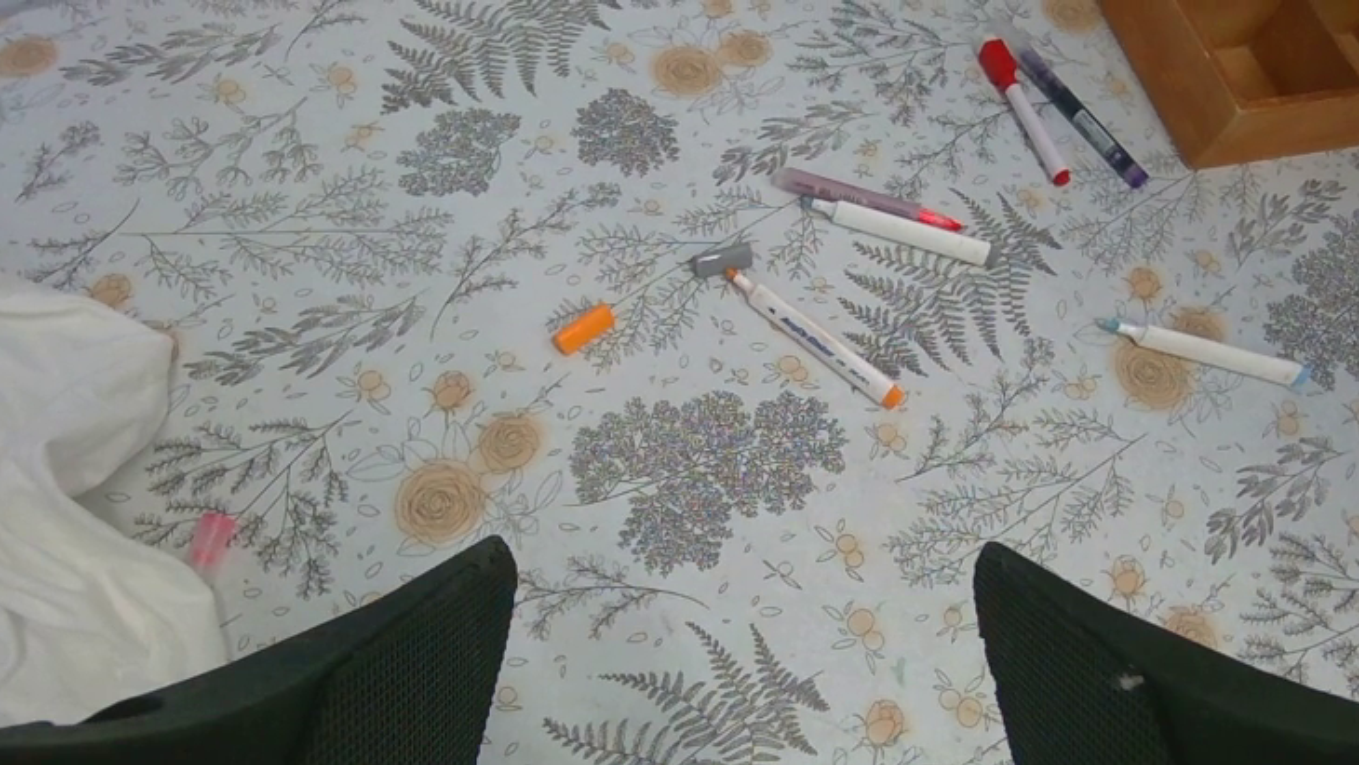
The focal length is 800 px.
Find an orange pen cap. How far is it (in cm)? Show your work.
Location: (594, 321)
Endpoints: (557, 349), (610, 311)
Size in pixels = sqrt((610 - 557)**2 + (349 - 311)**2) = 65 px
Real size ~ 3.2 cm
Distance from the camera = focal length * real size / size in pixels = 800 * 3.2 / 65 = 39.4 cm
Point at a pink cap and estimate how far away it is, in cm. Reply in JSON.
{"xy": [215, 529], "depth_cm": 34.5}
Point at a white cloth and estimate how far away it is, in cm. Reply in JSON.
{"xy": [90, 613], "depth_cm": 29.5}
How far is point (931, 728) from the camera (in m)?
0.35
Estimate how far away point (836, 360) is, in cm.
40.2
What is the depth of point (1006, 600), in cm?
13.1
